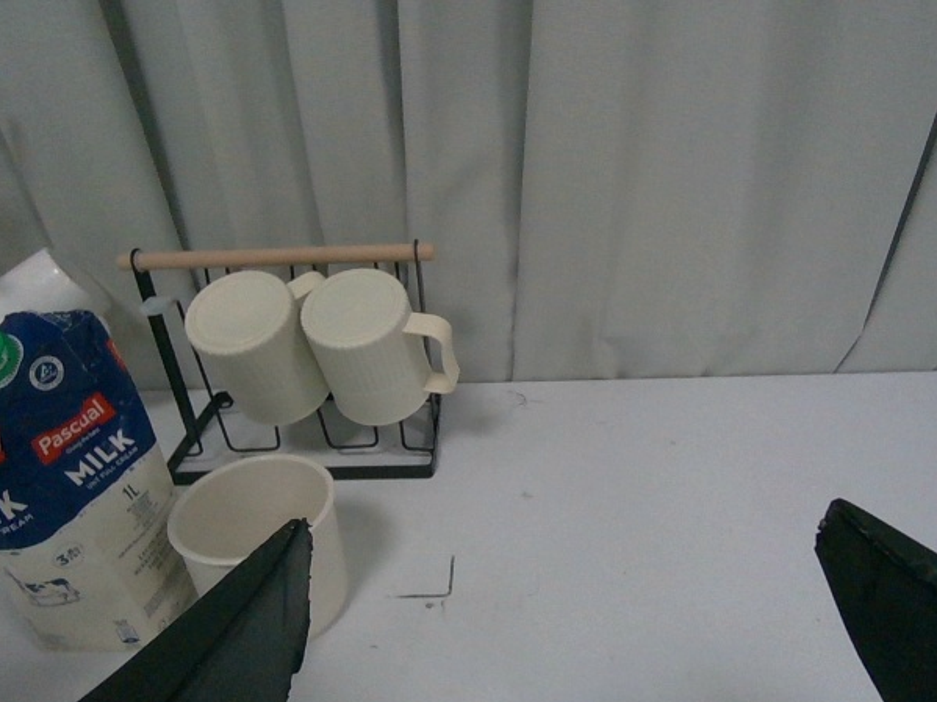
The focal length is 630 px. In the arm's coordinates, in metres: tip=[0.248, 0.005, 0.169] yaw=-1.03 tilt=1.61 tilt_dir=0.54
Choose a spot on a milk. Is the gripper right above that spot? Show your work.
Milk: pixel (71, 501)
Where the gripper would land: below the image
Error right in the image ≈ -0.223 m
Error up in the image ≈ 0.167 m
Image right, in the arm's axes = (cos(yaw), sin(yaw)) = (cos(-1.03), sin(-1.03)) = (0.515, -0.857)
Image up, in the arm's axes = (-sin(yaw), cos(yaw)) = (0.857, 0.515)
Move = error right * image right + error up * image up = -0.223 * (0.515, -0.857) + 0.167 * (0.857, 0.515) = (0.028, 0.277) m
Target = tip + move = (0.248, 0.005) + (0.028, 0.277) = (0.276, 0.282) m
Distance to move = sqrt(0.028^2 + 0.277^2) = 0.278 m
Lined up (within 0.02 m)? 0.278 >= 0.02, so no
